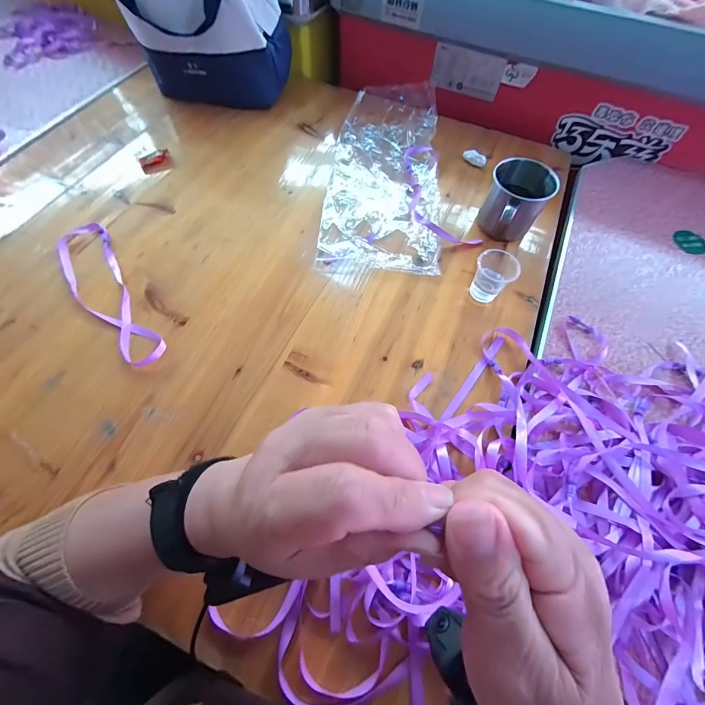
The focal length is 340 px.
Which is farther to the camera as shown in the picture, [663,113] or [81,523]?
[663,113]

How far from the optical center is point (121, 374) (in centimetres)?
38.2

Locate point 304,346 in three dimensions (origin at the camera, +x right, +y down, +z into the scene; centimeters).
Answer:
(-5.7, -0.7, 40.7)

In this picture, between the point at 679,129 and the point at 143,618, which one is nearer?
the point at 143,618

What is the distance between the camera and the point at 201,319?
419 millimetres

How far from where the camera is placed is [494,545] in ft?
0.36

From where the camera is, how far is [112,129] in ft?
1.91

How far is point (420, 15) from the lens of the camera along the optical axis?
1.833 ft

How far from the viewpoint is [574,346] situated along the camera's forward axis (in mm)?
419

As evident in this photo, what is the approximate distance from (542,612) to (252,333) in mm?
369

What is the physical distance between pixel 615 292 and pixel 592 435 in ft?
0.76

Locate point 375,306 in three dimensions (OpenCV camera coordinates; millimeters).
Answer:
(30, -59, 434)

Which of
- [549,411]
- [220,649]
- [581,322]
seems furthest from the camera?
[581,322]

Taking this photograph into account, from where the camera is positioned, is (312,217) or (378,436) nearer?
(378,436)

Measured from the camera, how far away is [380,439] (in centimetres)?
11.9

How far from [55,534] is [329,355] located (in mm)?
272

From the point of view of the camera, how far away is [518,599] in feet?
0.36

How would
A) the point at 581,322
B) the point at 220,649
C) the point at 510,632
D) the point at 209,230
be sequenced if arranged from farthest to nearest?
the point at 209,230 > the point at 581,322 > the point at 220,649 > the point at 510,632

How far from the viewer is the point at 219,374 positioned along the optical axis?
39.0cm

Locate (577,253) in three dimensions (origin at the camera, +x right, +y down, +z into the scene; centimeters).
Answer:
(32.7, -14.4, 49.1)

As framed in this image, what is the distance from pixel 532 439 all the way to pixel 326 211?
0.40m

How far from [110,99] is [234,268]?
0.50m

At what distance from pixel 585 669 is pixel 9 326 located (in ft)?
1.90
